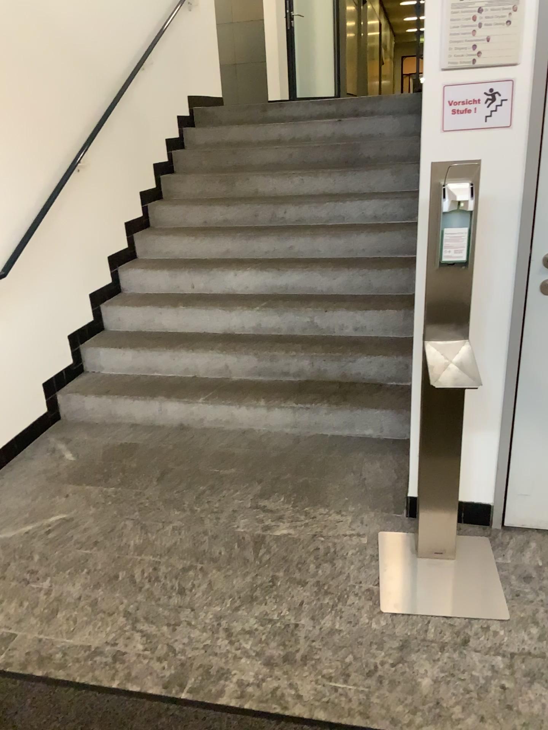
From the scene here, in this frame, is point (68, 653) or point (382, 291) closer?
point (68, 653)

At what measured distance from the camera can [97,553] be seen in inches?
90.0

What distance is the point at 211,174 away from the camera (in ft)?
15.8

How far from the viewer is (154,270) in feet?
13.1

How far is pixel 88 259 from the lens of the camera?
3645mm

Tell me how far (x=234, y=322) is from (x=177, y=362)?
0.42 m

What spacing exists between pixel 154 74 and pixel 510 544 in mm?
4077

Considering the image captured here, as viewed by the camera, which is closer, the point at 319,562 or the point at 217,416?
the point at 319,562

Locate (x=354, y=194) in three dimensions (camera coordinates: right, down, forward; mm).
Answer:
(563, -1131, 4219)

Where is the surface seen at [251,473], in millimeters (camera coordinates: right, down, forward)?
(-97, 525, 2742)

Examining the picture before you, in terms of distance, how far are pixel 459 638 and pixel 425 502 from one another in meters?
0.53

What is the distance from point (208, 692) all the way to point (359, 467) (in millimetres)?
1262

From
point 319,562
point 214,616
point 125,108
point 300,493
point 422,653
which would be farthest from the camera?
point 125,108

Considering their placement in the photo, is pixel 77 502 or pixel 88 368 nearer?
pixel 77 502

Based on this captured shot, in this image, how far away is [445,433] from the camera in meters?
2.06

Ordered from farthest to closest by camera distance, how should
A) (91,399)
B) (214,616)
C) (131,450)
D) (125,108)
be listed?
(125,108)
(91,399)
(131,450)
(214,616)

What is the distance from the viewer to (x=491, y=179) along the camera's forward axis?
1.88m

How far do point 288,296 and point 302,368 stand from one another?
1.93 feet

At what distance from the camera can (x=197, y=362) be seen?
339cm

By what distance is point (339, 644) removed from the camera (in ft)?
6.01

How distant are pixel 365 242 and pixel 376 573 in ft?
7.60

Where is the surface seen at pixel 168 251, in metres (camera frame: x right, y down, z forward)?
(-0.71, -0.72, 4.14)

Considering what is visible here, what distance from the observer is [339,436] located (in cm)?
297
